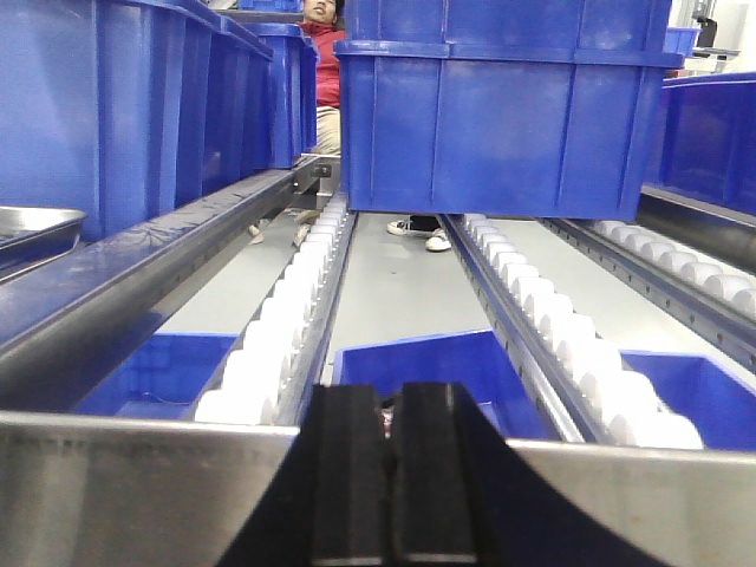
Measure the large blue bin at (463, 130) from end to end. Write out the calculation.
Physical size ≈ 32.0 cm
Edge pixels: (344, 135), (649, 123)
Apparent size = √((649 − 344)² + (135 − 123)²) = 305 px
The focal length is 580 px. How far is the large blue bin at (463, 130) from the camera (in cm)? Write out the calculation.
Depth = focal length × physical size / apparent size = 580 × 32.0 / 305 = 60.9 cm
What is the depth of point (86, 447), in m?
0.16
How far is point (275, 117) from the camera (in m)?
0.89
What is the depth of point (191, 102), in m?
0.48
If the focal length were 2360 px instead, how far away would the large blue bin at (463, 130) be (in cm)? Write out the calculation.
Depth = focal length × physical size / apparent size = 2360 × 32.0 / 305 = 247.6 cm
